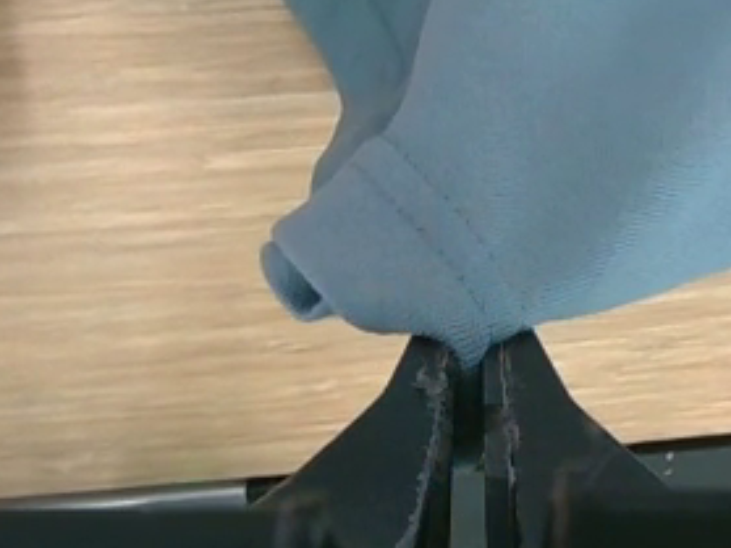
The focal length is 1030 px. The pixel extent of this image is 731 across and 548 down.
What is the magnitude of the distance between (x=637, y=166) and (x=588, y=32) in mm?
33

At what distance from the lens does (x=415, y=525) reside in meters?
0.075

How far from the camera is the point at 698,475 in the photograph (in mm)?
375

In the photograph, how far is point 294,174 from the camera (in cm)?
33.4

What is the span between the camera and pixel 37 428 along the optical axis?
0.376 m

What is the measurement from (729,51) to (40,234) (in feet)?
0.736

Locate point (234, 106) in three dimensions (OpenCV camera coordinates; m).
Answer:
(-0.040, -0.052, 0.325)

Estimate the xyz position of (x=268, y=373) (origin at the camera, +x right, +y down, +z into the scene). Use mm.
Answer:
(-32, 34, 364)

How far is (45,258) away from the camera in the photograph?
34.9 cm

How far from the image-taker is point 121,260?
0.348 metres

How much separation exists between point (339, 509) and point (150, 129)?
0.264 meters

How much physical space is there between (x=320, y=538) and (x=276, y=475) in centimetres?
34.8

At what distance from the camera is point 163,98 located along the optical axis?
0.325 metres

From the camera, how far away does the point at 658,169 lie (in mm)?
203

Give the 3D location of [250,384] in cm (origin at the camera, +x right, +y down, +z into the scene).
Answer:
(-3.8, 3.7, 36.6)

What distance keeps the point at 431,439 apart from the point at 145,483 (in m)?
0.303

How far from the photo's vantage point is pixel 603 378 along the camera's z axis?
36.1cm

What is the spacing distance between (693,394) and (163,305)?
0.614 feet
